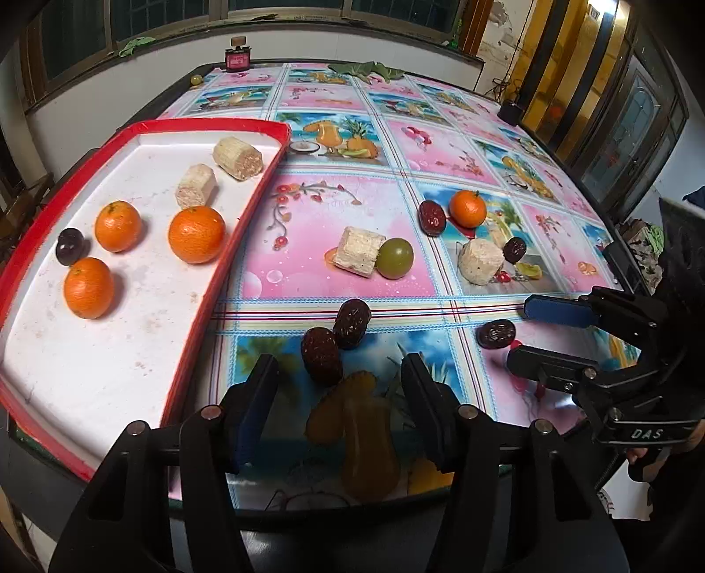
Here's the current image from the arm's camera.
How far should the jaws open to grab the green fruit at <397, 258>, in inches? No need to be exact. Around 1 in, I'd say.
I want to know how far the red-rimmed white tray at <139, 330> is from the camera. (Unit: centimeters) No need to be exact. Depth: 12 cm.
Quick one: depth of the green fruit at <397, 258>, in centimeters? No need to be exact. About 16 cm from the camera.
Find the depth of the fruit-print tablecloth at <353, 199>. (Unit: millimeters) 213 mm or so.
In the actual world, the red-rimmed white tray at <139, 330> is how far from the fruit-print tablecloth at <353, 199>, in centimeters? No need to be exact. Around 18 cm, point to point.
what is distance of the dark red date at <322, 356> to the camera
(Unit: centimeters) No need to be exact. I'd estimate 12 cm.
